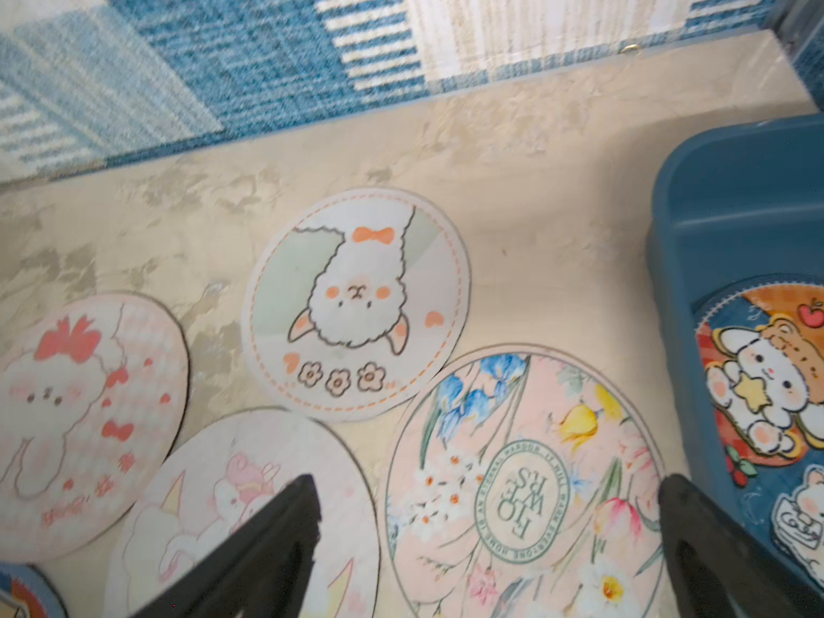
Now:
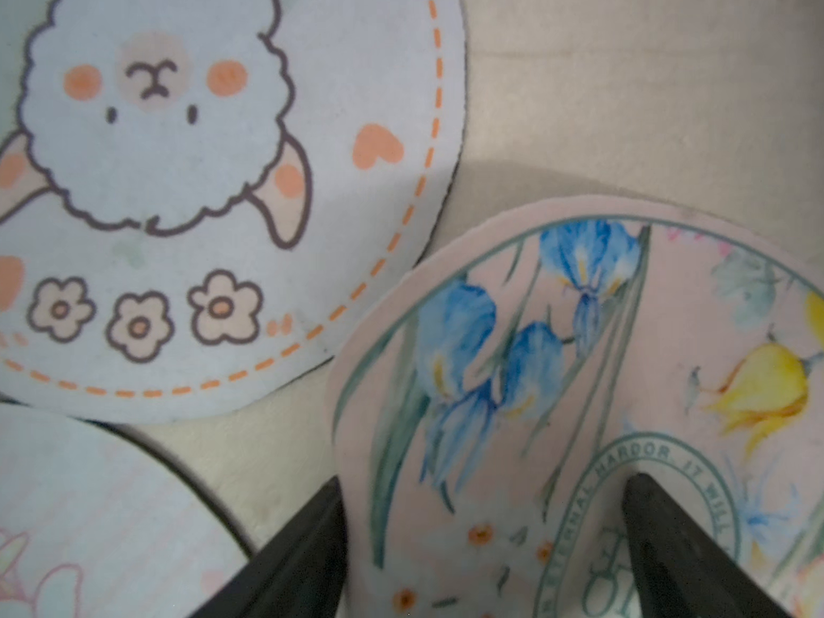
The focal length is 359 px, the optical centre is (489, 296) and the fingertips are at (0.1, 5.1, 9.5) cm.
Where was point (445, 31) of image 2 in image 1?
[462, 278]
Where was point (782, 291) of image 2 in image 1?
[585, 382]
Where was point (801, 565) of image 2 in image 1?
[597, 505]
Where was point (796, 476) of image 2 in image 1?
[594, 463]
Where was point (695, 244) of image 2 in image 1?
[549, 362]
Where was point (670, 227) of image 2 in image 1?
[539, 356]
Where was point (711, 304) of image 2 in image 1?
[555, 387]
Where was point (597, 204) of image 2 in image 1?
[509, 345]
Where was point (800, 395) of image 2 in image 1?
[594, 427]
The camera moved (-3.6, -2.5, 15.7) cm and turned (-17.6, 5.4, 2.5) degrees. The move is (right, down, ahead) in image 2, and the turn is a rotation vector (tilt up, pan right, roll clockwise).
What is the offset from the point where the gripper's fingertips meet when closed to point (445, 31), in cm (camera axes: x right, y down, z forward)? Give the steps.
Match in image 1: (462, 278)
Lens distortion: small, but non-square pixels can throw off triangulation
Depth ≈ 10.2 cm
Right of the camera ≈ -1.3 cm
Down from the camera ≈ -7.0 cm
From the fingertips = (right, down, depth) - fingertips = (-1.3, -7.0, 10.2) - (0.1, 5.1, 9.5) = (-1.4, -12.1, 0.7) cm
Between the fingers? no
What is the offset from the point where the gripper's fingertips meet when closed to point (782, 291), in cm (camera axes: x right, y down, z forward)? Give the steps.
Match in image 1: (585, 382)
Lens distortion: small
Corrected for the turn = (585, 382) rotated by (17.6, -5.4, -2.5) degrees = (549, 266)
Disparity in x = 549 - 782 = -233 px
Pixels from centre = 549 - 489 = 60 px
Depth = (focal length · move right - pixels from centre · move ahead) / disparity = (359 · (-3.6) - 60 · 15.7) / (-233) = (-1292.4 - 942) / (-233) = -2234.4 / (-233) = 9.6 cm
Right of the camera = (x - centre x) · depth / focal length = (782 - 489) · 9.6 / 359 = 7.8 cm
Down from the camera = (y - centre y) · depth / focal length = (291 - 296) · 9.6 / 359 = -0.1 cm
From the fingertips = (right, down, depth) - fingertips = (7.8, -0.1, 9.6) - (0.1, 5.1, 9.5) = (7.7, -5.2, 0.1) cm
Between the fingers? no
